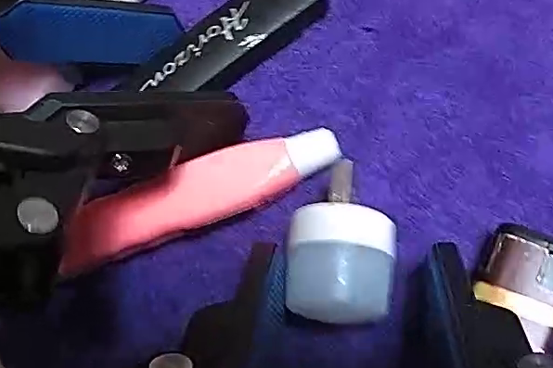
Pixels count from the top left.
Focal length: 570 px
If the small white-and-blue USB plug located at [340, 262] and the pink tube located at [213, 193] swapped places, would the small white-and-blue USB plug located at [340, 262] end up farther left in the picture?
yes
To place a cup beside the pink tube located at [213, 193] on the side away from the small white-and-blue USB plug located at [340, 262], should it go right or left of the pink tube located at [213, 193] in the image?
left
